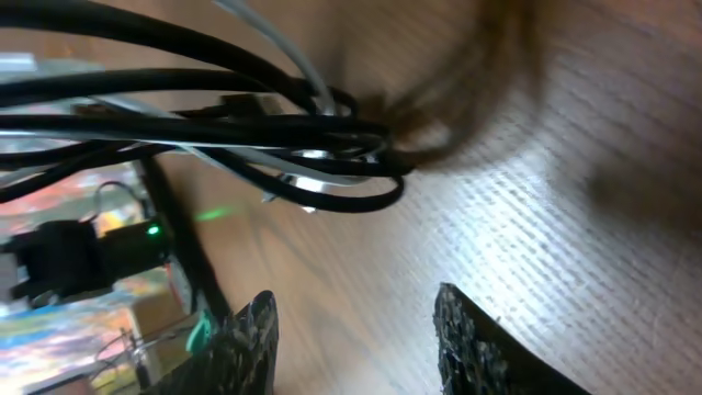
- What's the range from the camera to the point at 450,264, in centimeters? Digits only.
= 14.6
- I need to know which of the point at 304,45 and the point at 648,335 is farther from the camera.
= point at 304,45
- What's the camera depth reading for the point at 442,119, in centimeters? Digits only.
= 13.3
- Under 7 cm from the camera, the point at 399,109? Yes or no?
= No.
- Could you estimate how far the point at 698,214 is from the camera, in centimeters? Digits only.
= 8.4
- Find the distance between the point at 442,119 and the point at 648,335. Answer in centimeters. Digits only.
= 9.0
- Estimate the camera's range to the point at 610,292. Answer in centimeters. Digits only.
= 10.3
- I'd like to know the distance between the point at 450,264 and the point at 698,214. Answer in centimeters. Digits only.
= 7.8
